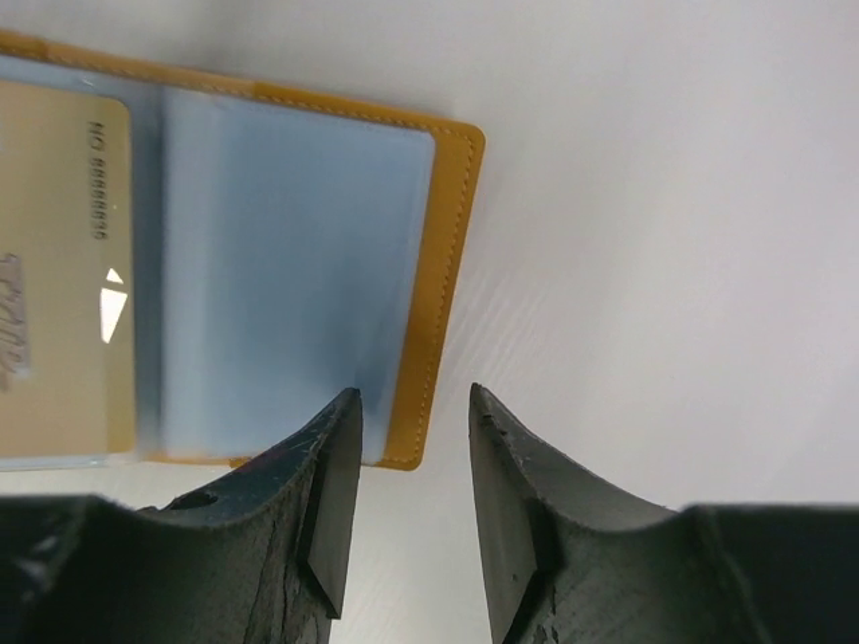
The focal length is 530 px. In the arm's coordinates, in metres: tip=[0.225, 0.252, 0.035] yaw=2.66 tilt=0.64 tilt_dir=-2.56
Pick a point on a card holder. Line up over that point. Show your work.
Card holder: pixel (302, 215)
Spot straight below the gripper: (403, 381)
Error right in the image ≈ -0.027 m
Error up in the image ≈ 0.050 m
Image right, in the arm's axes = (cos(yaw), sin(yaw)) = (cos(2.66), sin(2.66)) = (-0.886, 0.463)
Image up, in the arm's axes = (-sin(yaw), cos(yaw)) = (-0.463, -0.886)
Move = error right * image right + error up * image up = -0.027 * (-0.886, 0.463) + 0.050 * (-0.463, -0.886) = (0.001, -0.057) m
Target = tip + move = (0.225, 0.252) + (0.001, -0.057) = (0.226, 0.195) m
Distance to move = sqrt(0.001^2 + (-0.057)^2) = 0.057 m
Lined up already (within 0.02 m)? 0.057 >= 0.02, so no
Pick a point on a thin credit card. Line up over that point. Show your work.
Thin credit card: pixel (67, 321)
Spot straight below the gripper: (403, 381)
Error right in the image ≈ -0.083 m
Error up in the image ≈ 0.028 m
Image right, in the arm's axes = (cos(yaw), sin(yaw)) = (cos(2.66), sin(2.66)) = (-0.886, 0.463)
Image up, in the arm's axes = (-sin(yaw), cos(yaw)) = (-0.463, -0.886)
Move = error right * image right + error up * image up = -0.083 * (-0.886, 0.463) + 0.028 * (-0.463, -0.886) = (0.061, -0.063) m
Target = tip + move = (0.225, 0.252) + (0.061, -0.063) = (0.286, 0.189) m
Distance to move = sqrt(0.061^2 + (-0.063)^2) = 0.088 m
Lined up already (within 0.02 m)? 0.088 >= 0.02, so no
